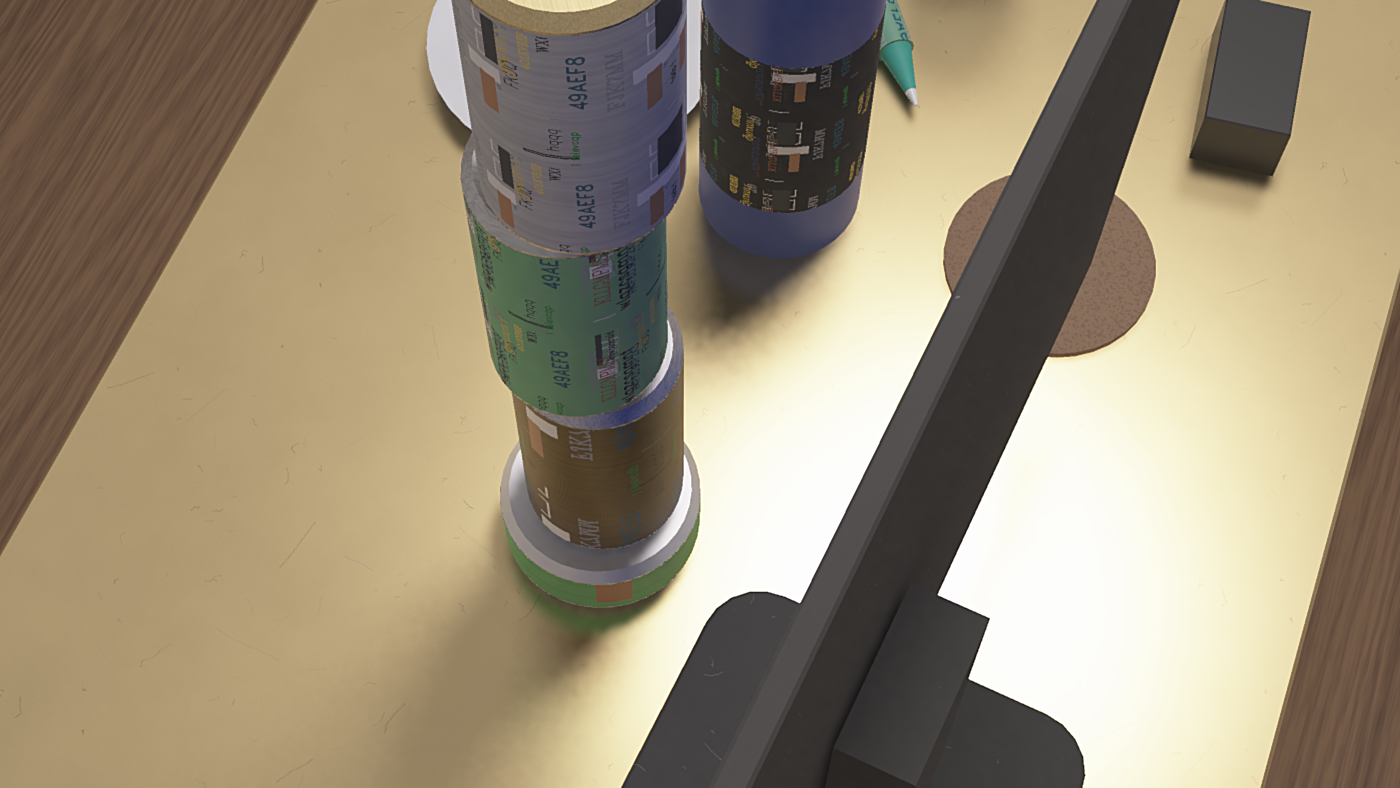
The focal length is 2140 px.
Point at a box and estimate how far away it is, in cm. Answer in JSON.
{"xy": [1250, 85], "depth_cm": 99.4}
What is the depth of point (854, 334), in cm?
97.3
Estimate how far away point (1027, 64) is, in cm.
104.2
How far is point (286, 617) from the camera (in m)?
0.910
